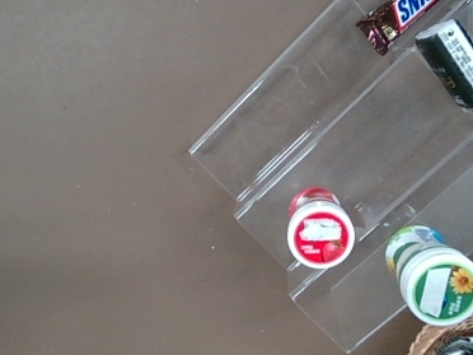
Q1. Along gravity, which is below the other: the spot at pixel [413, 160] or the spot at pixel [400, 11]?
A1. The spot at pixel [400, 11].

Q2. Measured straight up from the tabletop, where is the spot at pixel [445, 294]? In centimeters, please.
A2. Approximately 23.5 cm.

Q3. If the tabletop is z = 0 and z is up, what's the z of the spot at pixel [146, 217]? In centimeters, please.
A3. Approximately 0.0 cm.

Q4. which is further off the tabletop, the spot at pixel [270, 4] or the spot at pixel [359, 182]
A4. The spot at pixel [359, 182].

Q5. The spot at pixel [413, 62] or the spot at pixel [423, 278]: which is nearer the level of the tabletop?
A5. The spot at pixel [413, 62].

